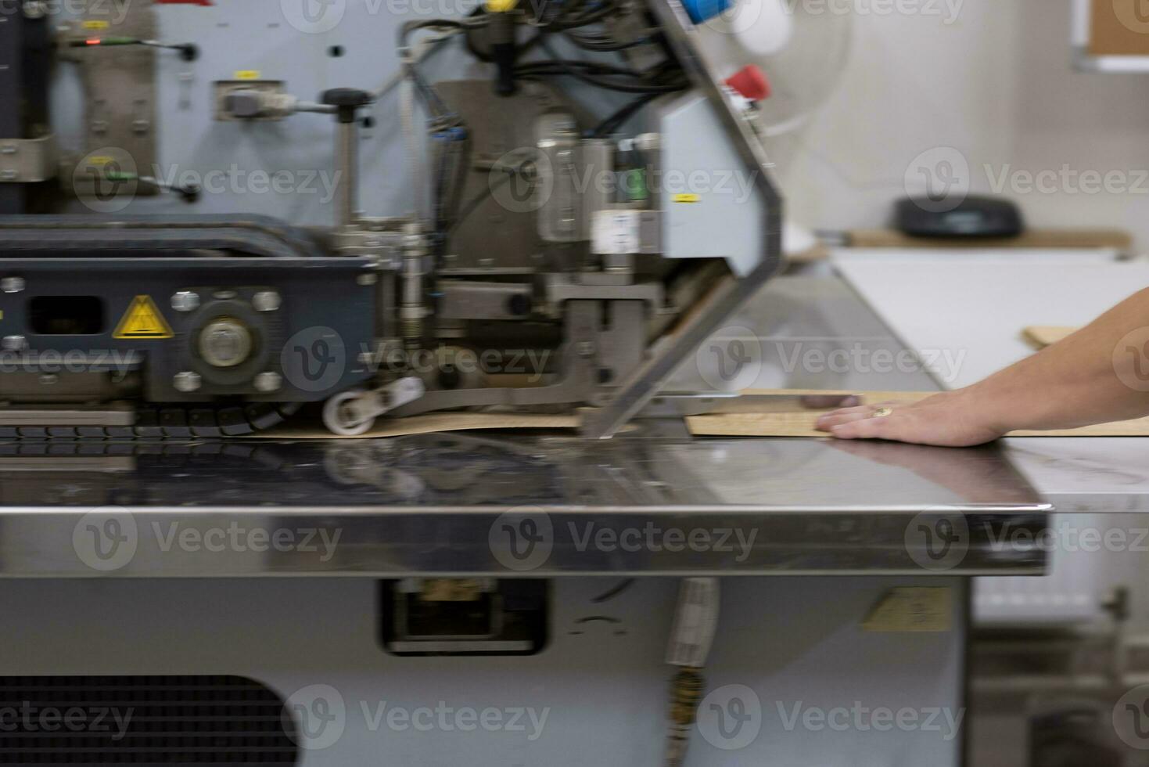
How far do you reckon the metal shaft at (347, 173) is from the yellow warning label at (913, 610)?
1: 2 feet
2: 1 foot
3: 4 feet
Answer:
1: 2 feet
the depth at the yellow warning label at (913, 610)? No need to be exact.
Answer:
4 feet.
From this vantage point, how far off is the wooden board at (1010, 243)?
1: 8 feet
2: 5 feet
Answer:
1: 8 feet
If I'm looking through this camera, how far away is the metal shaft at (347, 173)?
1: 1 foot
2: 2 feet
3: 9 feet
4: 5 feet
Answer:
4: 5 feet
